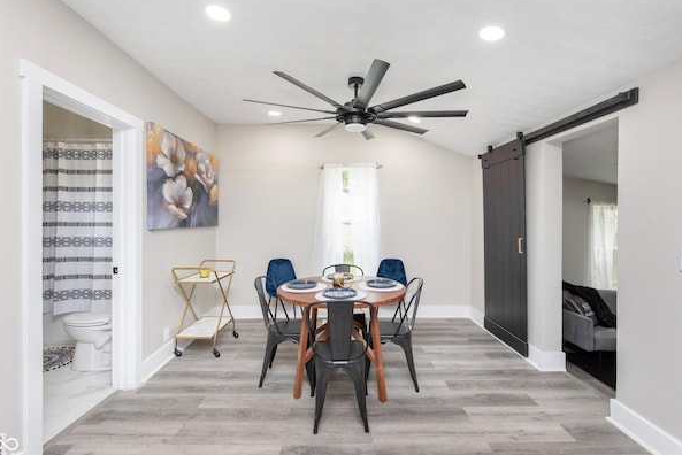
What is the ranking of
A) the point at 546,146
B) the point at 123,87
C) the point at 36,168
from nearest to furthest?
the point at 36,168 → the point at 123,87 → the point at 546,146

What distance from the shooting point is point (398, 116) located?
93.1 inches

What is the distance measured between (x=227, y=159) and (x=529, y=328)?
164 inches

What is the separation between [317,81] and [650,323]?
9.75ft

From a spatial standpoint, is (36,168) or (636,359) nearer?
(36,168)

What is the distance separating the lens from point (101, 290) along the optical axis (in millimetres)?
3199

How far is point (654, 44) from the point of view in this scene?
171 centimetres

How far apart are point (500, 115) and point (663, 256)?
5.77ft

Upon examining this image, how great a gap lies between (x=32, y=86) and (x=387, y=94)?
8.22 feet

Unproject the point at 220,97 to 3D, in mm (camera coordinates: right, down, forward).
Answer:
(-1271, -1381, 3365)

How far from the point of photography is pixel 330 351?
225cm

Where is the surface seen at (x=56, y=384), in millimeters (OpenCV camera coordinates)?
(-2367, 1306, 2725)

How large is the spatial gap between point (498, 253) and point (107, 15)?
4.08 m

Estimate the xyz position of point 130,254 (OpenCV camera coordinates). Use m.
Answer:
(-1.70, 0.21, 2.61)

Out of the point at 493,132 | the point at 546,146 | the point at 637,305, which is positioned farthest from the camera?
the point at 493,132

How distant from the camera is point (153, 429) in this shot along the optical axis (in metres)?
2.17

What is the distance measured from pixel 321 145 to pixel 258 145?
88 cm

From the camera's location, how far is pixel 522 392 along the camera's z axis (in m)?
2.61

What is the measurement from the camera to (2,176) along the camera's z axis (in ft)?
5.18

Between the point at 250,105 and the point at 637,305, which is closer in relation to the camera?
the point at 637,305

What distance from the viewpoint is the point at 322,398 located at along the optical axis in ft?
6.99

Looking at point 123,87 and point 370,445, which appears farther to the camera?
point 123,87

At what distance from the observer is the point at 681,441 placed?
1819mm
